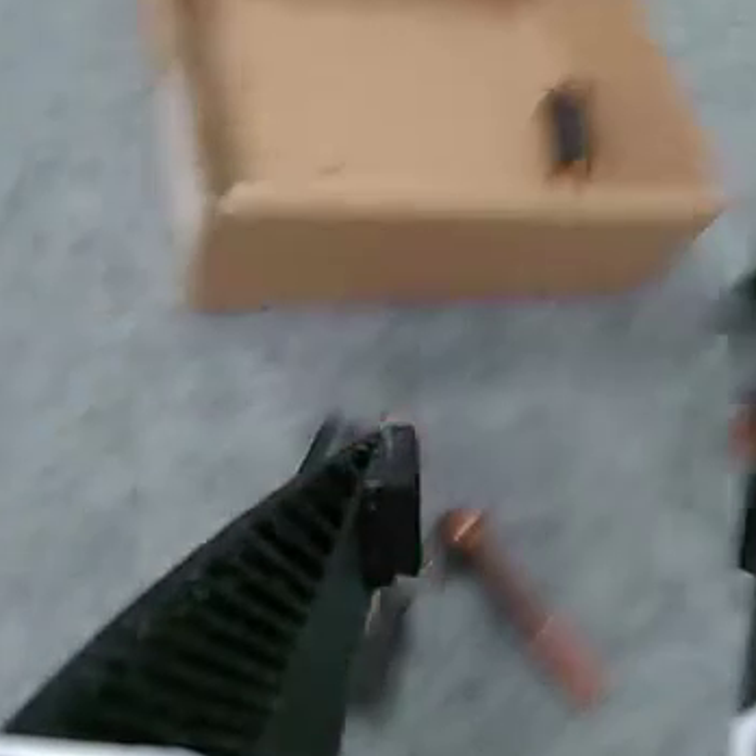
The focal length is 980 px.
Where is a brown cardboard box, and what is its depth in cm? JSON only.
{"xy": [370, 1], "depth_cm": 41.9}
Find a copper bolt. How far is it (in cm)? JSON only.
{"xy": [559, 648], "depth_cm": 29.9}
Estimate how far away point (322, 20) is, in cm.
40.5
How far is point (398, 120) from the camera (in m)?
0.390
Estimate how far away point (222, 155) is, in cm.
35.6
